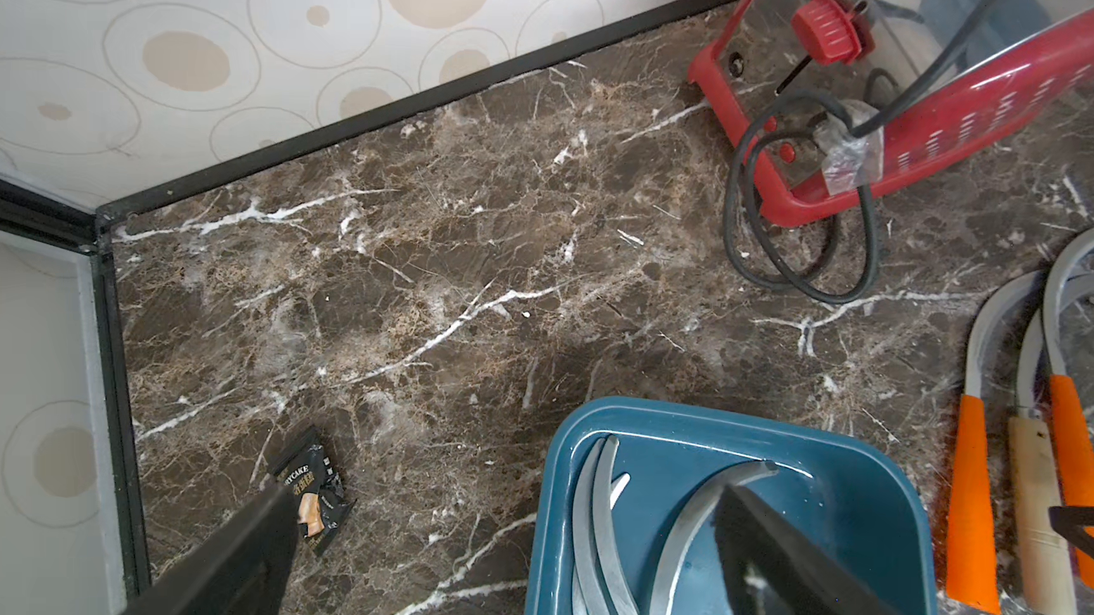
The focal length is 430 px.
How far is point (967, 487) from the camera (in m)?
0.326
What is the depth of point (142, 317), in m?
0.396
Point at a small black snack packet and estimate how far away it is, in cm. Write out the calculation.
Location: (303, 469)
Edges: (290, 443), (335, 535)
Size in the image = sqrt((335 - 290)**2 + (535 - 443)**2) = 102 px
Physical size ~ 7.8 cm
Depth = focal length * physical size / size in the image = 430 * 7.8 / 102 = 32.9 cm
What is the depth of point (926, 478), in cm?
34.1
